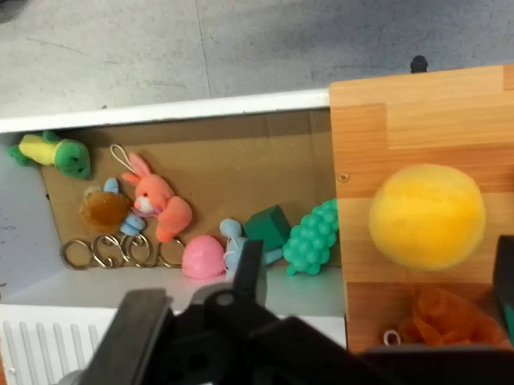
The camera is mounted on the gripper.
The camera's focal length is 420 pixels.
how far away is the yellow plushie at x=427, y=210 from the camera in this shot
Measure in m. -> 0.226 m
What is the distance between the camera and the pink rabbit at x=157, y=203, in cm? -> 39.7 cm
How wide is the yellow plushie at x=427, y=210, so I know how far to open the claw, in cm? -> 6.3 cm
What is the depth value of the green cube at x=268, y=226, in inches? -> 15.4 in
